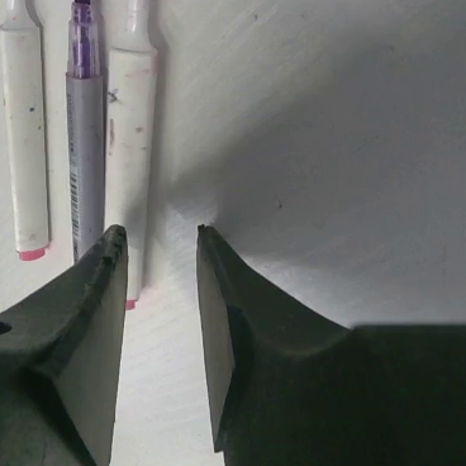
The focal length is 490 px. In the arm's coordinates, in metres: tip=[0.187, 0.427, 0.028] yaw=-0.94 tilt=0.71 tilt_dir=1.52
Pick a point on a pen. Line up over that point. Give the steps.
Pen: pixel (85, 80)
Spot straight below the gripper: (176, 226)
Gap right in the picture ≈ -0.026 m
Gap up in the picture ≈ 0.045 m
Picture right, in the arm's axes = (cos(yaw), sin(yaw)) = (cos(-0.94), sin(-0.94)) = (0.590, -0.808)
Picture up, in the arm's axes = (-sin(yaw), cos(yaw)) = (0.808, 0.590)
Move = gap right × picture right + gap up × picture up = -0.026 × (0.590, -0.808) + 0.045 × (0.808, 0.590) = (0.021, 0.048) m
New position = tip + move = (0.187, 0.427) + (0.021, 0.048) = (0.208, 0.475) m
Distance to move = √(0.021² + 0.048²) = 0.052 m
Already lined up (within 0.02 m)? 0.052 ≥ 0.02, so no
